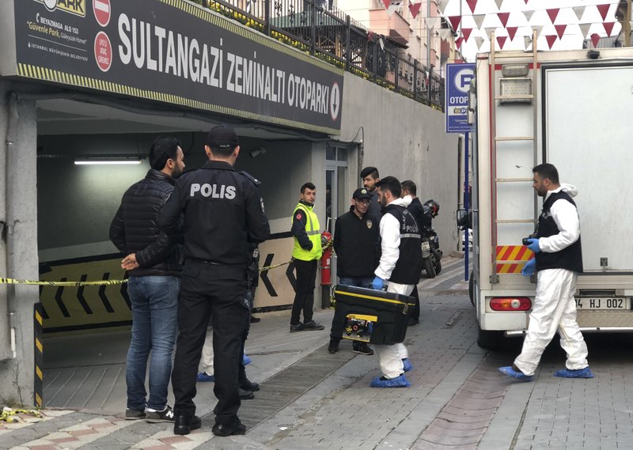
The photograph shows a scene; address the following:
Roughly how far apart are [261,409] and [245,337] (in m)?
0.66

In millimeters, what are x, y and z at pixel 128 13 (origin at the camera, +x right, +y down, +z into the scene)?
(-1688, -1898, 7801)

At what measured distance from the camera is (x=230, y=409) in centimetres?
597

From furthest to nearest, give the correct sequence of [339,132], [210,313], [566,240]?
[339,132], [566,240], [210,313]

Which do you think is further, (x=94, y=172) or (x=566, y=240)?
(x=94, y=172)

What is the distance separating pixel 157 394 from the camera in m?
6.27

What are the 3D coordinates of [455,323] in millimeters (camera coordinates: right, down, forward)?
(1910, 1350, 11945)

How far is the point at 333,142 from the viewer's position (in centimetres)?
1452

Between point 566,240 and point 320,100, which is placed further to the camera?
point 320,100

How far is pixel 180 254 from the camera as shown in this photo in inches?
247

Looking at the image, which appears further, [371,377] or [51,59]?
[371,377]

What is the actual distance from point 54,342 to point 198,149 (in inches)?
137

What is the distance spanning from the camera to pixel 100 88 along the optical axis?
7.43 meters

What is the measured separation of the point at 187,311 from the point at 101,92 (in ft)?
8.50

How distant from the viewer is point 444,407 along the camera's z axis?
7188 millimetres

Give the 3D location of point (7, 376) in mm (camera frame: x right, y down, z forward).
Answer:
(-2381, 1171, 6691)

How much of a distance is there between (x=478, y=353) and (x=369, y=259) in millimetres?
1657

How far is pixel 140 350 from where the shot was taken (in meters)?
6.36

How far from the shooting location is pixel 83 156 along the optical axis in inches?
521

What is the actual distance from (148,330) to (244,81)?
4.86 meters

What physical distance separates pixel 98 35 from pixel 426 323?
21.1ft

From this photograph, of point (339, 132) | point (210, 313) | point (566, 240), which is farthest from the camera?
point (339, 132)

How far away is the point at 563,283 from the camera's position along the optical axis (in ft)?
25.8
